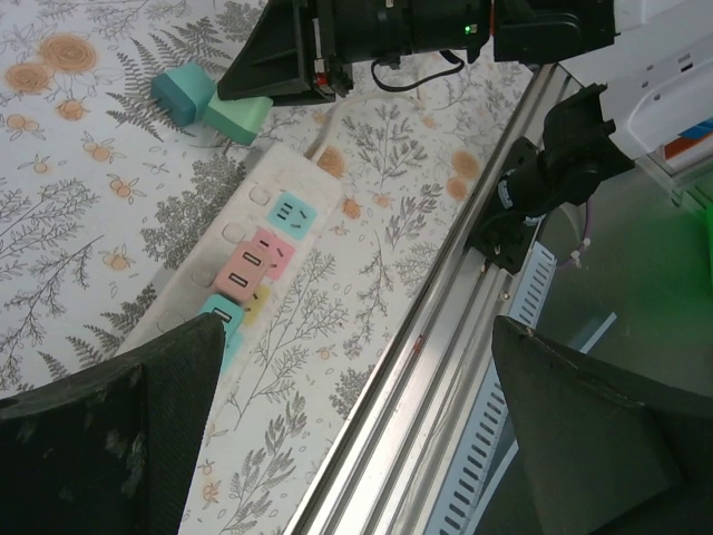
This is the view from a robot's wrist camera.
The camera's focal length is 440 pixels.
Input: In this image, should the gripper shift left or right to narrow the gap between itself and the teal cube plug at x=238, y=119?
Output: left
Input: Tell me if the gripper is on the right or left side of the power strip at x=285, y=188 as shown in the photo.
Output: right
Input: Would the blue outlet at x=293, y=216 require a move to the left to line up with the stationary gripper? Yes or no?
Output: No
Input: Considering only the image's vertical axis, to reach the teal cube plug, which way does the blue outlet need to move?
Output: up
